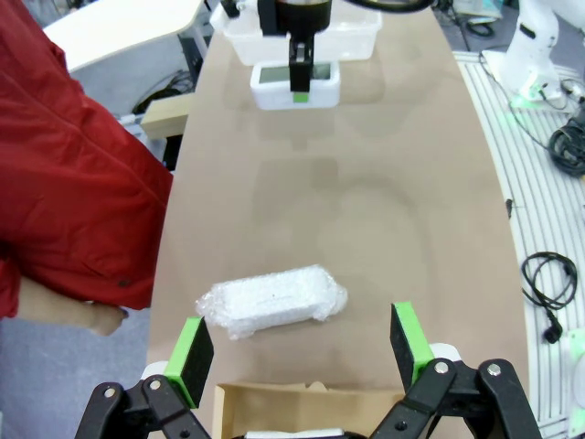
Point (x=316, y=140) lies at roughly 58.7 centimeters from the camera.
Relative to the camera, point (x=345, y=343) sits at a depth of 44.6 centimeters.
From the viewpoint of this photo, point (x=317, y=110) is 61.7 centimeters away.
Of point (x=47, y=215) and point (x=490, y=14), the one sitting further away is point (x=490, y=14).
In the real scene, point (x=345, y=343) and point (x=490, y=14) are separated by 293.5 centimeters, point to point.
